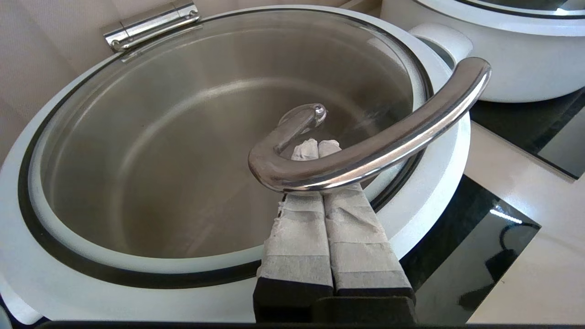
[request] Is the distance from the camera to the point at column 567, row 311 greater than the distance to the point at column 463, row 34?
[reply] Nope
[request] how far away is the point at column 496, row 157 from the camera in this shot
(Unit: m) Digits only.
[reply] 0.380
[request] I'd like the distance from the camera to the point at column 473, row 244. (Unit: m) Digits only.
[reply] 0.317
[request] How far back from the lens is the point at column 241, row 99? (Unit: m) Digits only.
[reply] 0.365
